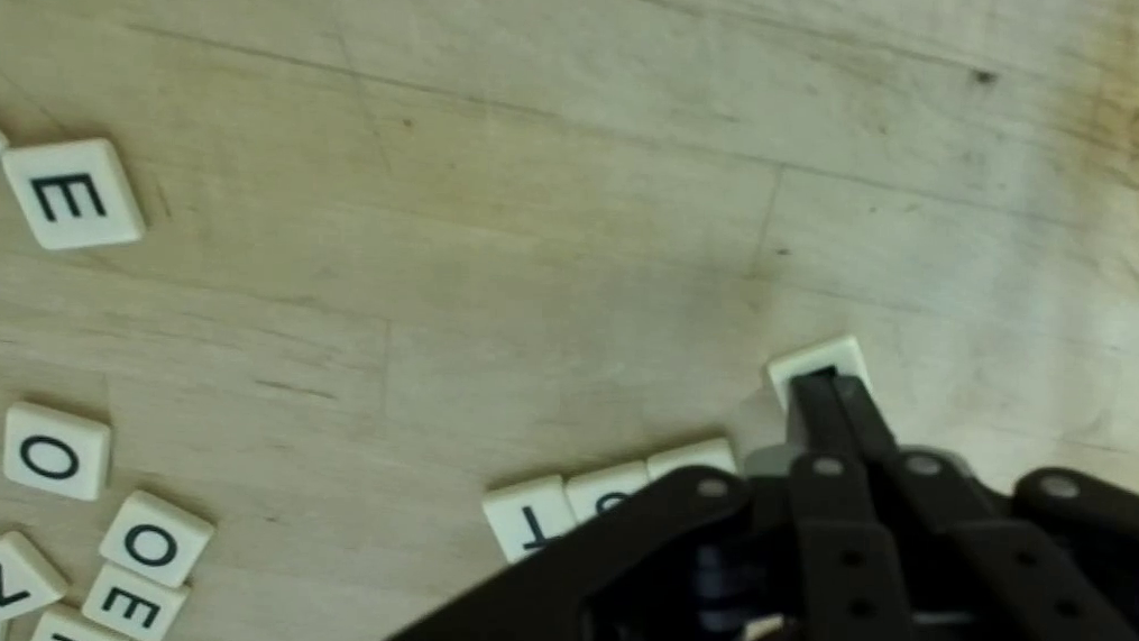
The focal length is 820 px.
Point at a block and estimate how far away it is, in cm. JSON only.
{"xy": [66, 177], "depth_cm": 14.8}
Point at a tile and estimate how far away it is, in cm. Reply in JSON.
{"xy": [56, 441], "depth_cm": 17.1}
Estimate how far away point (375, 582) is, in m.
0.194
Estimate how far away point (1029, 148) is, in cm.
15.3
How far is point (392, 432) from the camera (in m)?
0.177
